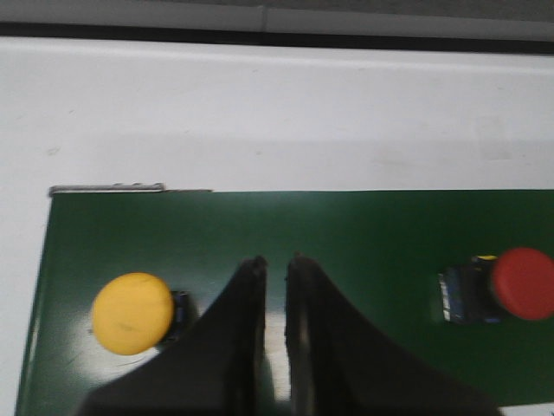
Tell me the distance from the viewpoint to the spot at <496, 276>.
Approx. 9.4 in
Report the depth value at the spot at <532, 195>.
Approx. 12.6 in
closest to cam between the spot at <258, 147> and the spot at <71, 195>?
The spot at <71, 195>
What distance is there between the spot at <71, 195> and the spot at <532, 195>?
Approx. 13.1 in
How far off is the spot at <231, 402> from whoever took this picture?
Approx. 2.1 in
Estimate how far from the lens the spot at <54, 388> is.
Approx. 10.0 in
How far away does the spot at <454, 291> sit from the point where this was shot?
Approx. 11.0 in
